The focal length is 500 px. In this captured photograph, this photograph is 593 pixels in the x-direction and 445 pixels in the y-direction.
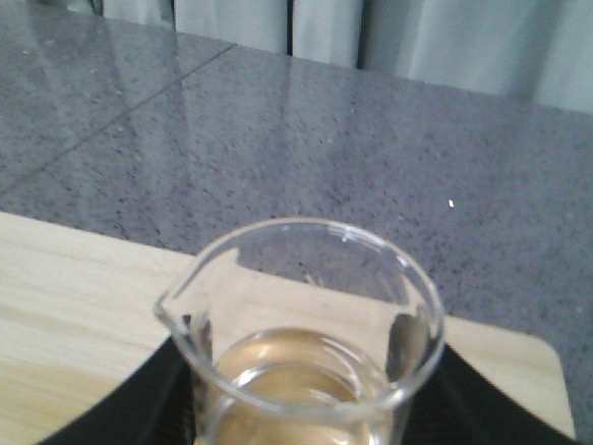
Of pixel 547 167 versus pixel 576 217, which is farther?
pixel 547 167

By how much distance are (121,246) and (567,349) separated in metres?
0.189

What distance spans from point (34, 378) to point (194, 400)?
0.086 m

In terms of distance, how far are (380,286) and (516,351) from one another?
94mm

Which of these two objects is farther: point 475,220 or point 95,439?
point 475,220

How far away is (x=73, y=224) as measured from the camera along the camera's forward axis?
0.247 m

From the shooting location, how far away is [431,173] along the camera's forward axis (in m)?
0.315

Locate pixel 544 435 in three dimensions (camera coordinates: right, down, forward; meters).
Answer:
(0.035, 0.030, 0.070)

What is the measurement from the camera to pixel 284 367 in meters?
0.115

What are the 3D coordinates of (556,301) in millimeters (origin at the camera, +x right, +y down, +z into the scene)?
(120, 36, 229)

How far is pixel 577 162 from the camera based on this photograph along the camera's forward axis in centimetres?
34.2

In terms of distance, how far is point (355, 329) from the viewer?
4.60 inches

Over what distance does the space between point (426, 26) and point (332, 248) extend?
1.194ft

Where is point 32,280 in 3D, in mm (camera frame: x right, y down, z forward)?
(-99, 22, 190)

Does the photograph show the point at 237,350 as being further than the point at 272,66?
No

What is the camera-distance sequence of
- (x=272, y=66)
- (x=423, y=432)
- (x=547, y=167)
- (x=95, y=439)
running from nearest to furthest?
(x=95, y=439), (x=423, y=432), (x=547, y=167), (x=272, y=66)

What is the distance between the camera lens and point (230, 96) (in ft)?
1.270

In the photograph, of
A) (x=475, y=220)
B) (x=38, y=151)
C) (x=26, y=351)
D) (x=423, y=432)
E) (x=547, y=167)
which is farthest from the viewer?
(x=547, y=167)

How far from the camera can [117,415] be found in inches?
2.99

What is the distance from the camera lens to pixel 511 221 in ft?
0.913

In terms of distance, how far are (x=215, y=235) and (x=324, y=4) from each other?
28.1cm

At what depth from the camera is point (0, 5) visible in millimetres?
522

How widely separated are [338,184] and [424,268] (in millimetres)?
81
